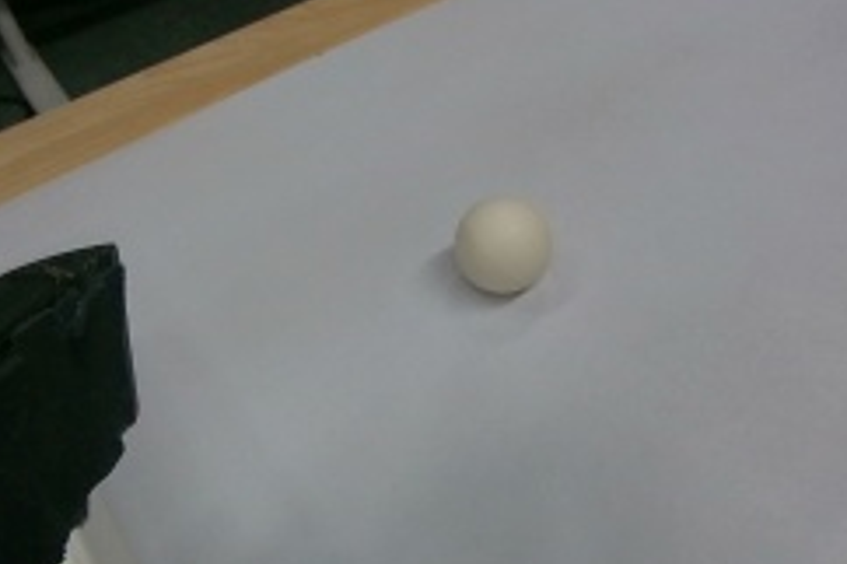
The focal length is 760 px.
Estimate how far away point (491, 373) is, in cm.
29.7
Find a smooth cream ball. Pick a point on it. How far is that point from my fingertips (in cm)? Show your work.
Where the fingertips would meet: at (498, 299), depth: about 11.4 cm
Smooth cream ball: at (502, 239), depth: about 30.1 cm
Ahead = object depth - fingertip depth = 30.1 - 11.4 = 18.7 cm
Right of the fingertips: about 1.7 cm
Down from the fingertips: about -1.1 cm
Distance = sqrt(ahead^2 + right^2 + down^2) = sqrt(18.7^2 + 1.7^2 + (-1.1)^2) = 18.8 cm
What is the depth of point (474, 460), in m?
0.27
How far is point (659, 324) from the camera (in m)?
0.31
